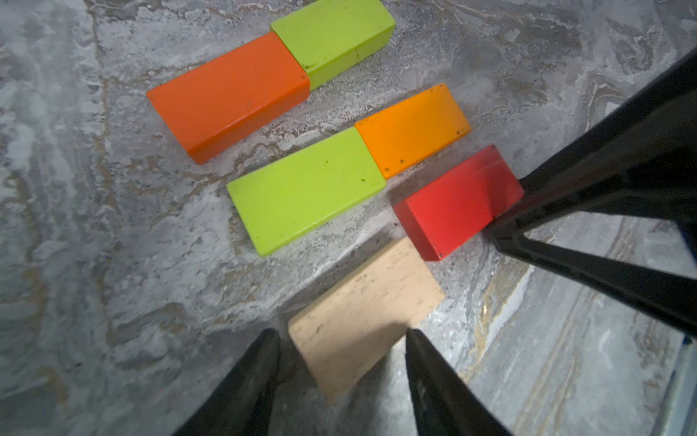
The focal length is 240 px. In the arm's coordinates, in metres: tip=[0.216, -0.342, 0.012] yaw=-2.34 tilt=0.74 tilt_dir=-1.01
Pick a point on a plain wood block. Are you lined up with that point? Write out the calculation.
Plain wood block: pixel (362, 313)
Going straight down, the gripper lands at: (343, 343)
Gap right in the image ≈ 0.005 m
Gap up in the image ≈ 0.012 m
Image right, in the arm's axes = (cos(yaw), sin(yaw)) = (cos(-2.34), sin(-2.34)) = (-0.696, -0.718)
Image up, in the arm's axes = (-sin(yaw), cos(yaw)) = (0.718, -0.696)
Move = gap right × image right + gap up × image up = 0.005 × (-0.696, -0.718) + 0.012 × (0.718, -0.696) = (0.005, -0.012) m
Goal = tip + move = (0.216, -0.342) + (0.005, -0.012) = (0.221, -0.354) m
Distance to move = √(0.005² + (-0.012)²) = 0.013 m
Lined up (within 0.02 m)? 0.013 < 0.02, so yes
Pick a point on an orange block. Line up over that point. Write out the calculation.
Orange block: pixel (413, 129)
Going straight down, the gripper lands at: (343, 343)
Gap right in the image ≈ 0.030 m
Gap up in the image ≈ 0.085 m
Image right, in the arm's axes = (cos(yaw), sin(yaw)) = (cos(-2.34), sin(-2.34)) = (-0.696, -0.718)
Image up, in the arm's axes = (-sin(yaw), cos(yaw)) = (0.718, -0.696)
Move = gap right × image right + gap up × image up = 0.030 × (-0.696, -0.718) + 0.085 × (0.718, -0.696) = (0.040, -0.081) m
Goal = tip + move = (0.216, -0.342) + (0.040, -0.081) = (0.256, -0.423) m
Distance to move = √(0.040² + (-0.081)²) = 0.090 m
Already lined up (within 0.02 m)? 0.090 ≥ 0.02, so no
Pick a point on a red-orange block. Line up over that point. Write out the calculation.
Red-orange block: pixel (225, 98)
Going straight down, the gripper lands at: (343, 343)
Gap right in the image ≈ -0.050 m
Gap up in the image ≈ 0.088 m
Image right, in the arm's axes = (cos(yaw), sin(yaw)) = (cos(-2.34), sin(-2.34)) = (-0.696, -0.718)
Image up, in the arm's axes = (-sin(yaw), cos(yaw)) = (0.718, -0.696)
Move = gap right × image right + gap up × image up = -0.050 × (-0.696, -0.718) + 0.088 × (0.718, -0.696) = (0.098, -0.025) m
Goal = tip + move = (0.216, -0.342) + (0.098, -0.025) = (0.314, -0.367) m
Distance to move = √(0.098² + (-0.025)²) = 0.101 m
Already lined up (within 0.02 m)? 0.101 ≥ 0.02, so no
